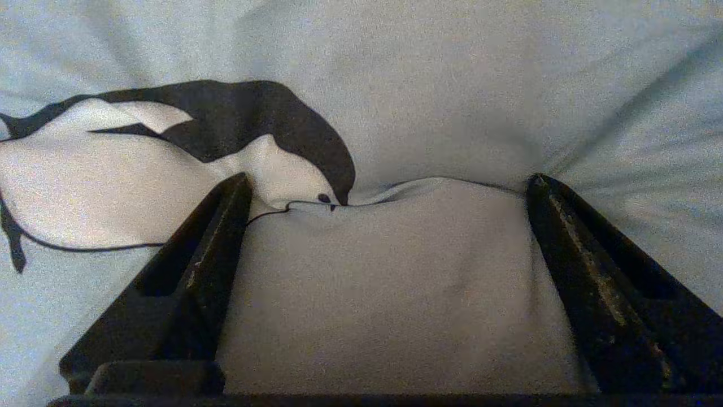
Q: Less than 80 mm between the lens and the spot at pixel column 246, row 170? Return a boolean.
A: False
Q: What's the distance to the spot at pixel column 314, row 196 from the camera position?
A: 114 mm.
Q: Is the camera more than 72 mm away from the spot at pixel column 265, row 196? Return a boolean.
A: True
